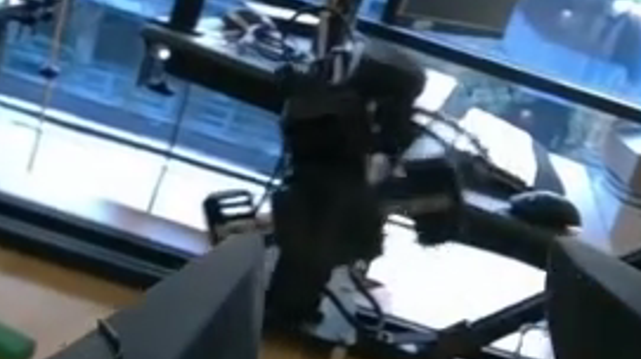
### Of pixel (27, 140) and pixel (419, 8), which sits deeper in the scene? Return JSON.
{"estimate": "pixel (27, 140)"}

### Distance of pixel (616, 192) relative to pixel (27, 140), in centimeters? Return JSON.
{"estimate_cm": 258}

### distance from pixel (166, 180) to pixel (623, 192), in centimeters? Return JSON.
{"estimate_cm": 203}

### What is the Euclidean distance between pixel (29, 128) and pixel (620, 230), in centimeters? Return JSON.
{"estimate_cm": 260}

### how far away is pixel (166, 180) from the camera in this shot
(Unit: centimeters) Return JSON.
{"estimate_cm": 319}

